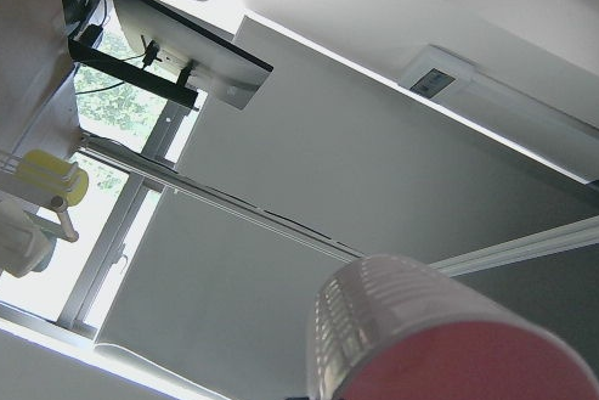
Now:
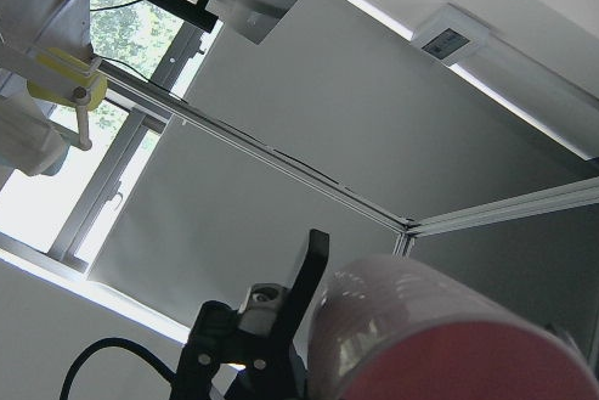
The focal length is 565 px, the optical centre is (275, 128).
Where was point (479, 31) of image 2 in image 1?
[463, 68]
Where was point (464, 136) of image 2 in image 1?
[461, 171]
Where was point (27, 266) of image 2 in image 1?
[35, 338]
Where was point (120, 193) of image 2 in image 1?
[125, 256]
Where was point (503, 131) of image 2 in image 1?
[499, 163]
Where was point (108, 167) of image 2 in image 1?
[113, 229]
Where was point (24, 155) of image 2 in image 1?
[11, 258]
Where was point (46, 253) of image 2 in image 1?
[55, 322]
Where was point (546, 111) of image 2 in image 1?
[538, 140]
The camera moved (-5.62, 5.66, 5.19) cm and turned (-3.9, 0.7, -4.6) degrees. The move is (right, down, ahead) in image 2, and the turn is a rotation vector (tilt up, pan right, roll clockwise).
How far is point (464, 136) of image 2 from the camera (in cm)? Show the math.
In image 1: (461, 171)
Lens distortion: small
With the camera's turn undone = (461, 171) rotated by (3.9, -0.7, 4.6) degrees = (450, 147)
Disparity in x = 450 - 464 = -14 px
Pixels from centre = 450 - 275 = 175 px
Depth = (focal length · move right - pixels from centre · move ahead) / disparity = (565 · (-5.62) - 175 · 5.19) / (-14) = (-3175.3 - 908.25) / (-14) = -4083.55 / (-14) = 291.7 cm
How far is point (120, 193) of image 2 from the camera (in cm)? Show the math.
In image 1: (125, 256)
Lens distortion: small
With the camera's turn undone = (125, 256) rotated by (3.9, -0.7, 4.6) degrees = (111, 204)
Disparity in y = 204 - 193 = 11 px
Pixels from centre = 204 - 128 = 76 px
Depth = (focal length · move down - pixels from centre · move ahead) / disparity = (565 · 5.66 - 76 · 5.19) / 11 = (3197.9 - 394.44) / 11 = 2803.46 / 11 = 254.9 cm
